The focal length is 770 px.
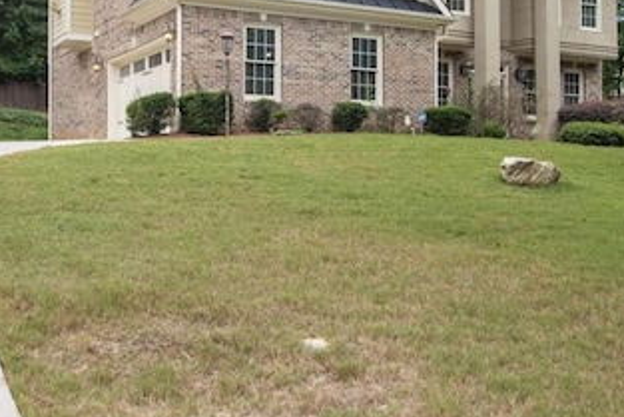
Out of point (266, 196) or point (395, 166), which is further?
point (395, 166)

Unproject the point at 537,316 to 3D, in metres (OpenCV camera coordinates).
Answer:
(1.56, 0.74, 5.38)

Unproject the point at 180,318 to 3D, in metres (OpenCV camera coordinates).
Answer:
(-0.82, 0.68, 4.88)

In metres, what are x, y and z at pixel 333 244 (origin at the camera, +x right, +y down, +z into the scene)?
(0.20, 0.32, 7.08)

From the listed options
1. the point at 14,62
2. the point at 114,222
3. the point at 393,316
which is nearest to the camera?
the point at 393,316

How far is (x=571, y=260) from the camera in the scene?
7116 mm

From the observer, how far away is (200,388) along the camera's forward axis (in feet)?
13.0

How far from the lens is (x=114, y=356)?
168 inches

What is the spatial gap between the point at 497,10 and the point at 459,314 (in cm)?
1797

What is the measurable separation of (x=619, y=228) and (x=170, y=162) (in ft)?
19.6

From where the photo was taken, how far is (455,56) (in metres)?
22.7

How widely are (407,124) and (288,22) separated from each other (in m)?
3.76

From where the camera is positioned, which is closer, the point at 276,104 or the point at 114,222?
the point at 114,222

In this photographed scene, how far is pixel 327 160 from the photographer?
11726 millimetres

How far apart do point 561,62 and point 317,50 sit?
33.2 feet

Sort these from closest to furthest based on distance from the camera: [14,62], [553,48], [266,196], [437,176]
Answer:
[266,196] → [437,176] → [553,48] → [14,62]

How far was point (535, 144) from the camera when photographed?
15.9m

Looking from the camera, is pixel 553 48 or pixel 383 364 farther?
pixel 553 48

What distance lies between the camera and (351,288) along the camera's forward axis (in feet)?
18.9

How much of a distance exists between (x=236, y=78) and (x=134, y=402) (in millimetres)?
13626

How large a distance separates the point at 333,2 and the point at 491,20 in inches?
238

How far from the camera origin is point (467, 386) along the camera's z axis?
4.09 metres

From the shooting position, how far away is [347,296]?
18.2 feet
